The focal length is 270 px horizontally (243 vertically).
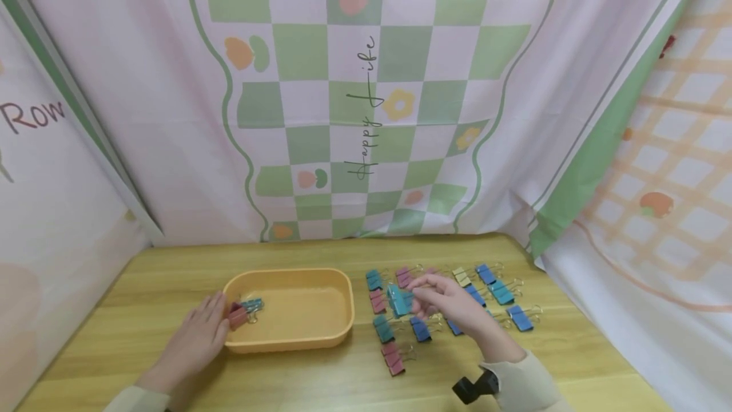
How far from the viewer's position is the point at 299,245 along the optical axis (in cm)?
73.2

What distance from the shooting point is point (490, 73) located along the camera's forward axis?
0.49m

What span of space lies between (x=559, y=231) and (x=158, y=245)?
37.59 inches

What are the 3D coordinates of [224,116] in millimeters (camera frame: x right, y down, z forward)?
(-228, -178, 487)

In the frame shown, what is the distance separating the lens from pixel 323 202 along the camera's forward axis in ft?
2.10

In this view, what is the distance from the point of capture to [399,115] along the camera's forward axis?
50.7 cm

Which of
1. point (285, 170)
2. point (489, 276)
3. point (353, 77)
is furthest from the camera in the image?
point (489, 276)

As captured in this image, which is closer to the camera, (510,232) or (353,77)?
(353,77)

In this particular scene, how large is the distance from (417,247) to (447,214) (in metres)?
0.12

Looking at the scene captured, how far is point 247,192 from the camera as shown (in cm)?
61.3

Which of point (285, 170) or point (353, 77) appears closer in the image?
point (353, 77)

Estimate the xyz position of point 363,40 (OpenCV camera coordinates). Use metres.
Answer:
(0.017, -0.286, 0.425)

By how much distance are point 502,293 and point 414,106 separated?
1.551 ft

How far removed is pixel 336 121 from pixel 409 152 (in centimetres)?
16.6

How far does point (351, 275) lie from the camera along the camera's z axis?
639mm

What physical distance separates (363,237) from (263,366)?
0.40m

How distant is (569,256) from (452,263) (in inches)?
10.46

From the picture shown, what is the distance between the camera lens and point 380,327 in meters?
0.52

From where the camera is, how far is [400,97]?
1.594ft

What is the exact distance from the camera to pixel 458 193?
65.9cm

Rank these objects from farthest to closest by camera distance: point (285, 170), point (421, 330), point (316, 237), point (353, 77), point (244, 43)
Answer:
point (316, 237), point (285, 170), point (421, 330), point (353, 77), point (244, 43)

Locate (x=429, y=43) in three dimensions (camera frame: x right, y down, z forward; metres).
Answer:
(0.125, -0.293, 0.442)

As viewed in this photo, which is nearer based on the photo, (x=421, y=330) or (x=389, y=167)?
(x=421, y=330)
